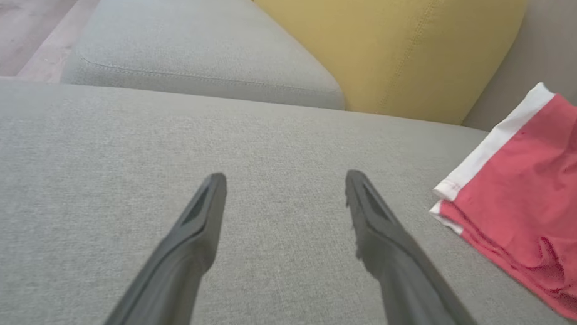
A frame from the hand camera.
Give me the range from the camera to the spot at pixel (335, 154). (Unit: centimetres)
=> roughly 34.2 cm
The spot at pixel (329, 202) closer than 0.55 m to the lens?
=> yes
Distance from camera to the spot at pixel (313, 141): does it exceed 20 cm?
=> yes
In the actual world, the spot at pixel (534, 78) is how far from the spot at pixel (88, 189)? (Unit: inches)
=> roughly 33.9 in
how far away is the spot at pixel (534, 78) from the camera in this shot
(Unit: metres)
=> roughly 0.674 m
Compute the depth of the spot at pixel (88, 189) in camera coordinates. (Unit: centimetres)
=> roughly 21.5 cm
